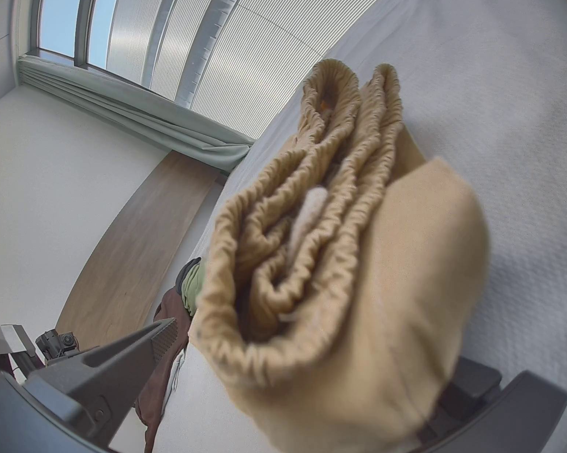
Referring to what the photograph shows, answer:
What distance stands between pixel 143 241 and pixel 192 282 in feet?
2.280

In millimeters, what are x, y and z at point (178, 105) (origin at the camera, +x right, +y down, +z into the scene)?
(-609, -725, 905)

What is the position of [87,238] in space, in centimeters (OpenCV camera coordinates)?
(-98.9, 6.4, 66.7)

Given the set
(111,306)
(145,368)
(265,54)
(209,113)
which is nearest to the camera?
(145,368)

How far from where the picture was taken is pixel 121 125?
3.026 ft

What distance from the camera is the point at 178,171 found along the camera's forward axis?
110.6 centimetres

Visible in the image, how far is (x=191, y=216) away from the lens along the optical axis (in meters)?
1.036

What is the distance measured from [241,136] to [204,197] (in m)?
0.450

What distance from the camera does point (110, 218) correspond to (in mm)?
780

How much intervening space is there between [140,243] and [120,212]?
0.225m

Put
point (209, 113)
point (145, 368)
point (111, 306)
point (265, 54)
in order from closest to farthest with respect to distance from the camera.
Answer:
point (145, 368) < point (111, 306) < point (265, 54) < point (209, 113)

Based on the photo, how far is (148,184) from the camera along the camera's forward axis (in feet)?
3.148

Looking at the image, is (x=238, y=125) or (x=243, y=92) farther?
(x=238, y=125)

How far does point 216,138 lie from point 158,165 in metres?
0.420

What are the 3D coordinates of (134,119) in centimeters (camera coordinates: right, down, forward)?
(-93.6, -69.7, 89.1)

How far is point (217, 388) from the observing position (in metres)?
0.140

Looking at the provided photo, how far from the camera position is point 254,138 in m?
1.150

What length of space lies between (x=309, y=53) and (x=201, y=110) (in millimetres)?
724

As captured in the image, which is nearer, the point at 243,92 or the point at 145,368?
the point at 145,368

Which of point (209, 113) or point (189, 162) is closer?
point (209, 113)

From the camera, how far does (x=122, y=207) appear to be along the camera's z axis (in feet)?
2.764

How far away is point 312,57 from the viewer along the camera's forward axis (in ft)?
2.452

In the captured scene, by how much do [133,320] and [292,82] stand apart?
140.6 cm
